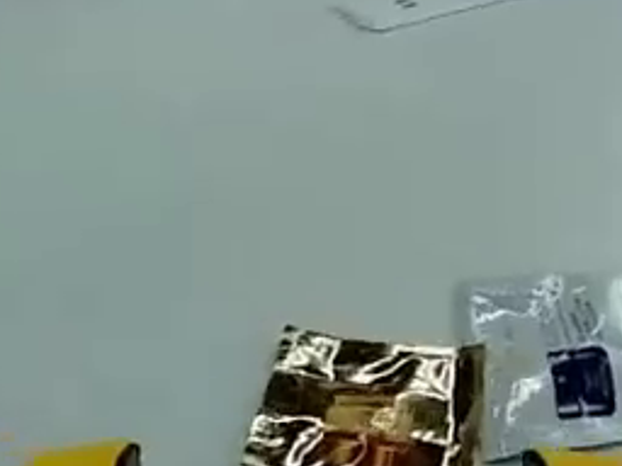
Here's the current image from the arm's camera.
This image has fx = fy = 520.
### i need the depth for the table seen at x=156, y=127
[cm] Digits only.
25.1

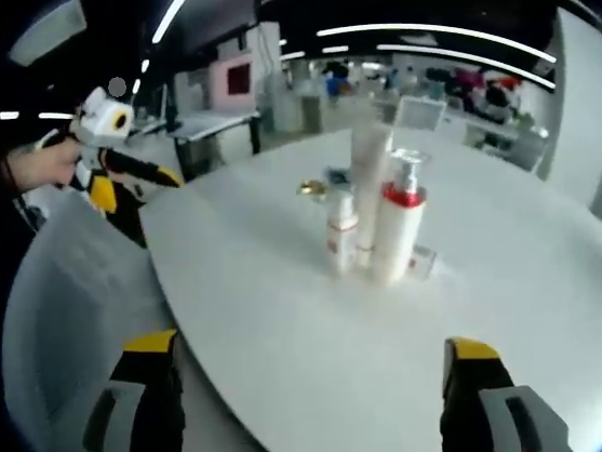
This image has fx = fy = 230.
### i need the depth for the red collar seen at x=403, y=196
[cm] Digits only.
20.4

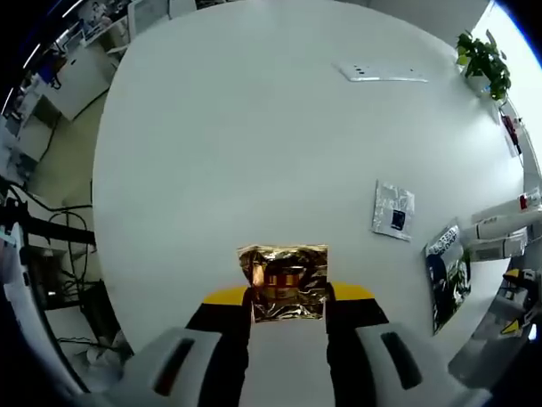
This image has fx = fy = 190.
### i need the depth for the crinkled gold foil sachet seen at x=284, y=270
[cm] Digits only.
11.2

